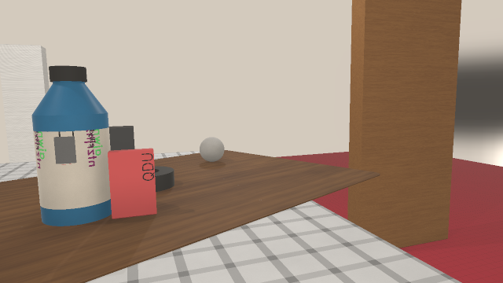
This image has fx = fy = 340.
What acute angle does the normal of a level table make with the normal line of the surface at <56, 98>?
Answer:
56 deg
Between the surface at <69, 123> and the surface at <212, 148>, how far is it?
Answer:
11.7 inches
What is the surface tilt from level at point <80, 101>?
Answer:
57 deg
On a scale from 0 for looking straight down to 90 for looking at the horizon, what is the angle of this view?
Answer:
83 deg
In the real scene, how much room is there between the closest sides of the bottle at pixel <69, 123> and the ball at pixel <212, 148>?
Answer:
9.2 inches
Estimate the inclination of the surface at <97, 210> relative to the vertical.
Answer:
0 deg
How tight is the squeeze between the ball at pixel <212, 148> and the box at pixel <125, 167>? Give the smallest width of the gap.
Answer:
9.5 inches
